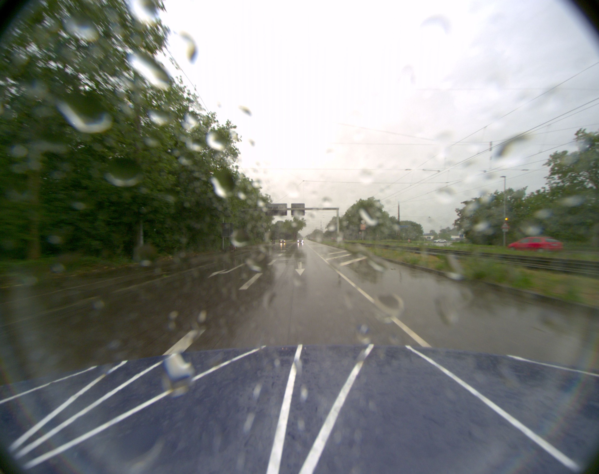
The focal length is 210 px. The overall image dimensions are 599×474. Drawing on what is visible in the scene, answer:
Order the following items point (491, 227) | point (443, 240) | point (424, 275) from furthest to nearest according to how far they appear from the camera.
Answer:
1. point (443, 240)
2. point (491, 227)
3. point (424, 275)

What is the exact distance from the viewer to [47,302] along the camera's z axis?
5.51 m

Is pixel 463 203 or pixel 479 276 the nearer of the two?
pixel 479 276

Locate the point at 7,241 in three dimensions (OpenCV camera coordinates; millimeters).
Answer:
(-9490, 55, 6815)

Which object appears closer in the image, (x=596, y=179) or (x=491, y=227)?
(x=596, y=179)

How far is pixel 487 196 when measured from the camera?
149ft

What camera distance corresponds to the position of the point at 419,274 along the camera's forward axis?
899 centimetres

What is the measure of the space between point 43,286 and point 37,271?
671 millimetres

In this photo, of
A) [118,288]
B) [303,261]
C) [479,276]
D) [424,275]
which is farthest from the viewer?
[303,261]

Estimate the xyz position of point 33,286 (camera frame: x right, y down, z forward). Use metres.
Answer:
(-8.95, 1.59, 7.05)

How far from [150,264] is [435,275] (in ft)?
48.8

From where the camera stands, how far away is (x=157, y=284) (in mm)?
7826

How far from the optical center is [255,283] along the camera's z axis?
7.97 m

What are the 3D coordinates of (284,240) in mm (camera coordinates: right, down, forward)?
(-5901, 423, 78114)

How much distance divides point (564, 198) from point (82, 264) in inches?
1662

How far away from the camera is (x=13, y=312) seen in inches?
187

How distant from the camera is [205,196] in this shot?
51.5 feet

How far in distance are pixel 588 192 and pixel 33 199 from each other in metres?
40.8

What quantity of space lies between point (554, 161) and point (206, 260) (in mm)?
41989

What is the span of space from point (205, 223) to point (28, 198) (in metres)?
12.3

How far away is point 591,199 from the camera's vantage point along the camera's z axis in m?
21.9

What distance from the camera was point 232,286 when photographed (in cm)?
756

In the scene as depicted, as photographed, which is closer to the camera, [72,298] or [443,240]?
[72,298]
